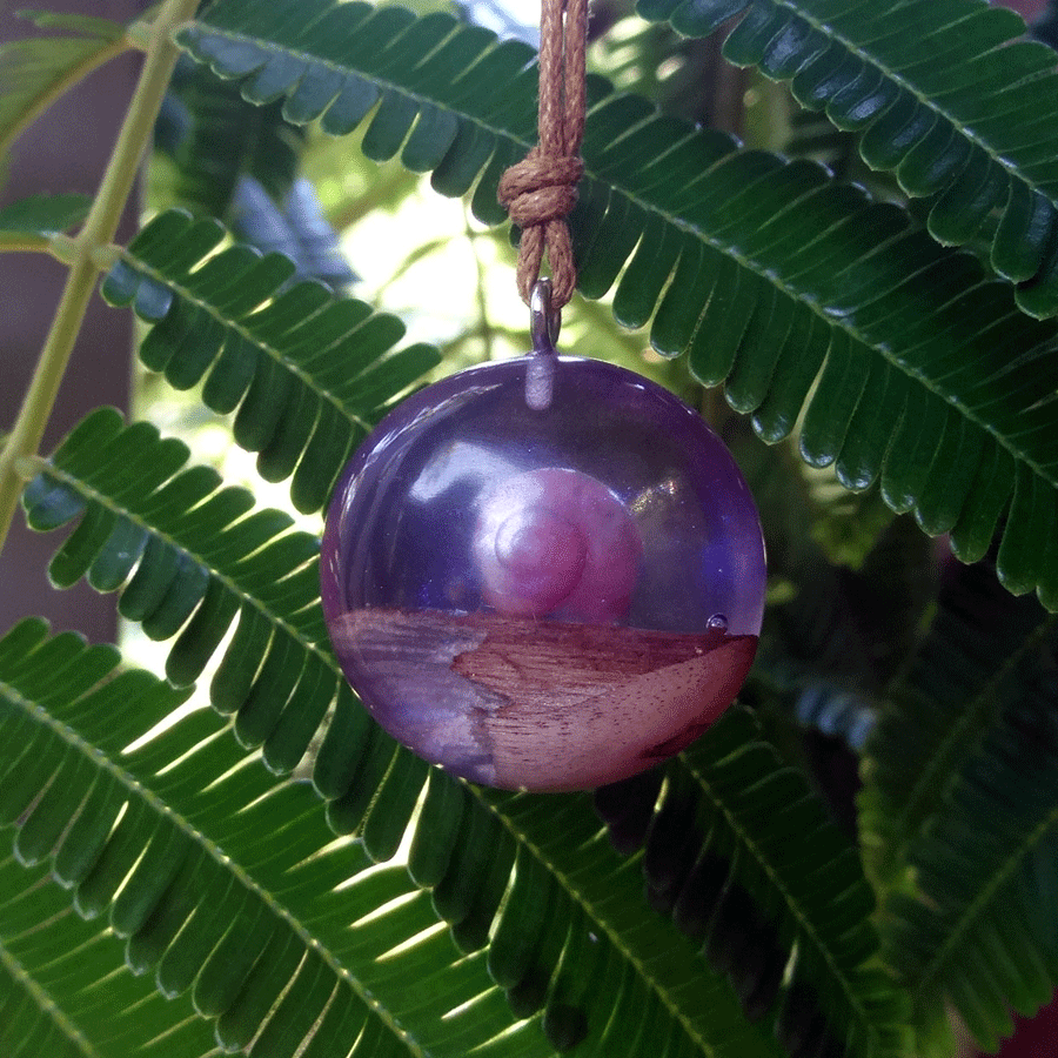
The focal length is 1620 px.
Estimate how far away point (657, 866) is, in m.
0.138
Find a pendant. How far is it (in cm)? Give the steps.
Position in the image: (543, 573)
Opposite edges: (430, 386), (660, 759)
Span in pixels = √((660 − 430)² + (759 − 386)²) = 438 px
True span ≈ 3.0 cm
Distance = focal length × true span ÷ span in pixels = 1620 × 3.0 ÷ 438 = 11.1 cm
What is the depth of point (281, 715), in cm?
13.3
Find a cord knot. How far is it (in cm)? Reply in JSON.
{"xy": [541, 188], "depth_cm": 12.2}
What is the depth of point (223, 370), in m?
0.140
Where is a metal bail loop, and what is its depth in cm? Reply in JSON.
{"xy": [542, 347], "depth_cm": 12.3}
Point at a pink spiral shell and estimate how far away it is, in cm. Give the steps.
Position in the image: (556, 548)
Opposite edges: (480, 513), (635, 583)
Span in pixels = √((635 − 480)² + (583 − 513)²) = 170 px
True span ≈ 1.2 cm
Distance = focal length × true span ÷ span in pixels = 1620 × 1.2 ÷ 170 = 11.4 cm
